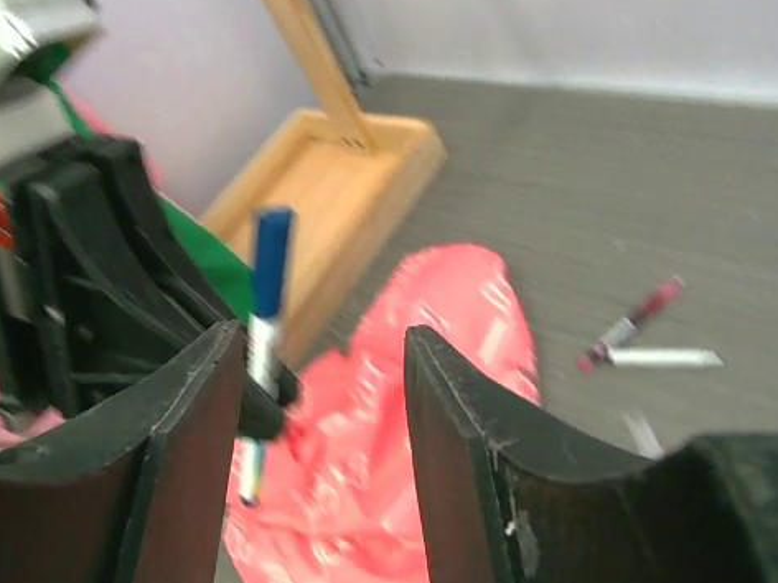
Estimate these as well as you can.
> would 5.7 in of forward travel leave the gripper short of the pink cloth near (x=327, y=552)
No
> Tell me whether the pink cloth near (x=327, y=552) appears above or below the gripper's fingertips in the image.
Below
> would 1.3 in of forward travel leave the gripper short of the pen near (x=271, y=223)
Yes
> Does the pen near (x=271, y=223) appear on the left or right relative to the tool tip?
Left
